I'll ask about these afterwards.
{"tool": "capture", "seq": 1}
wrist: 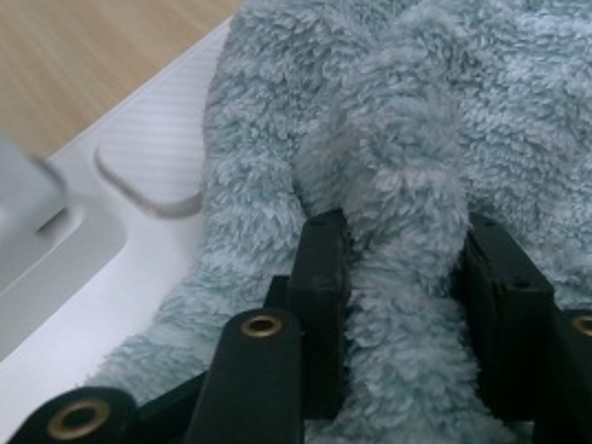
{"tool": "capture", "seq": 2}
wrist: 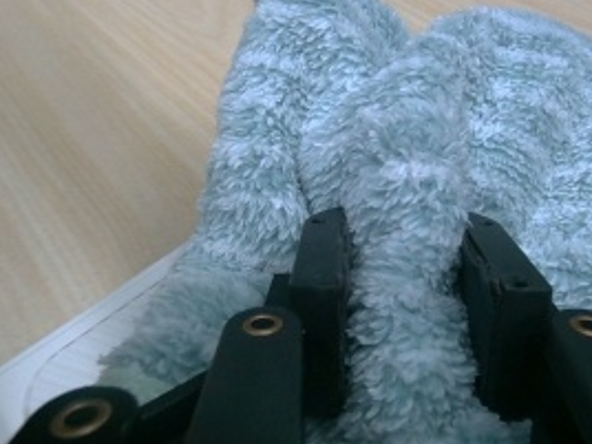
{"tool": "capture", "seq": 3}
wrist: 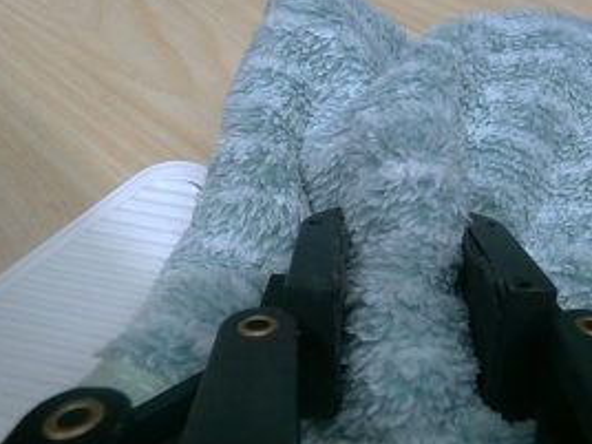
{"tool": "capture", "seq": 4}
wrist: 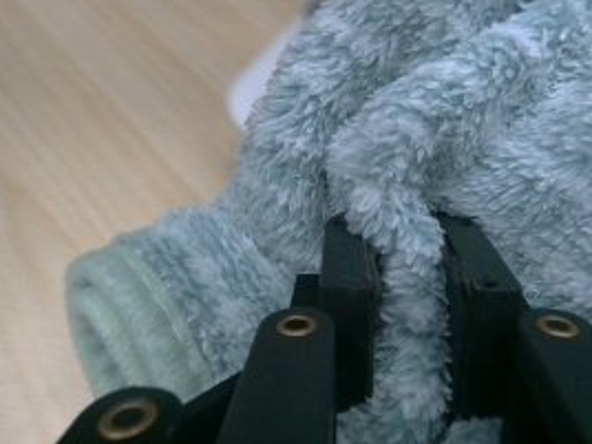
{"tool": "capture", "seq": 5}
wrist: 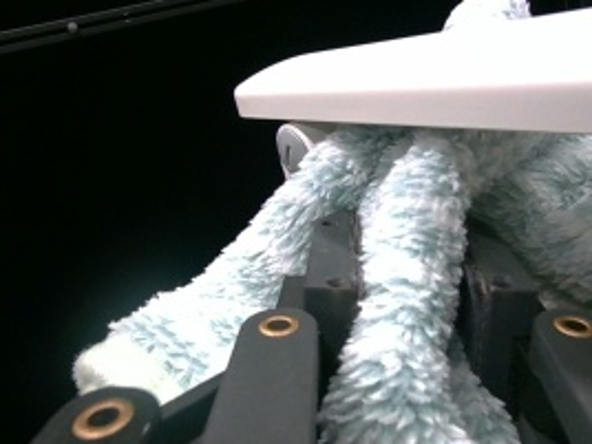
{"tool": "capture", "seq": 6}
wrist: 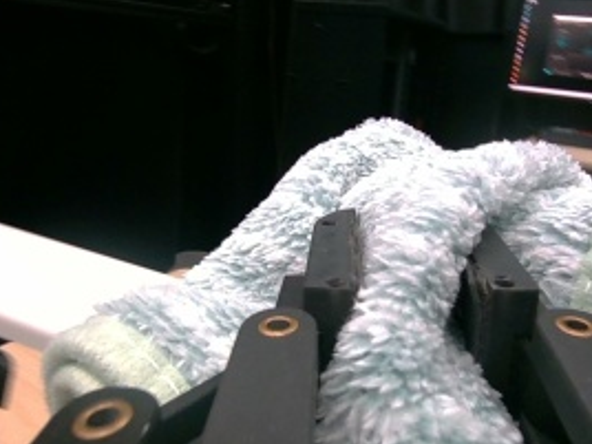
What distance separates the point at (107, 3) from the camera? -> 1334 millimetres
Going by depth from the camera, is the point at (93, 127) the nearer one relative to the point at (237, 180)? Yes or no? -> Yes
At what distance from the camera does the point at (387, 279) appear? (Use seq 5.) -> 85 millimetres
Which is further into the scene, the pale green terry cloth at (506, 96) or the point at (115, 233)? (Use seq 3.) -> The point at (115, 233)
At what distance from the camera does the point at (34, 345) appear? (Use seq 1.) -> 133 millimetres
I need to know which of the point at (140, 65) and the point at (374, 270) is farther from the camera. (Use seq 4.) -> The point at (140, 65)
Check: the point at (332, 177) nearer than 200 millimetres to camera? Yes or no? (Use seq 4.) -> Yes
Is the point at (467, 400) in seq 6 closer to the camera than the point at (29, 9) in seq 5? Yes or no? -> Yes
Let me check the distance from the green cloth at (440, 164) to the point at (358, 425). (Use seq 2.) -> 49 millimetres
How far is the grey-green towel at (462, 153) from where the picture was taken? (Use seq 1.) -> 97 millimetres
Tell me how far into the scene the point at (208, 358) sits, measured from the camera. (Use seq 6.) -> 90 millimetres
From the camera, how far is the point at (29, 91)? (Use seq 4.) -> 168 millimetres
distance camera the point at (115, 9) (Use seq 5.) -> 1058 millimetres
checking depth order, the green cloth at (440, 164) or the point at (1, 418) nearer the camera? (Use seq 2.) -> The green cloth at (440, 164)
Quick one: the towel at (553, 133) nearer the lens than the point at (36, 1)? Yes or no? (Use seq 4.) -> Yes
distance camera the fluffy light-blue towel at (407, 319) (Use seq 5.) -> 79 millimetres
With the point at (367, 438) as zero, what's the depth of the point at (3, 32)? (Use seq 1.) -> 125 millimetres
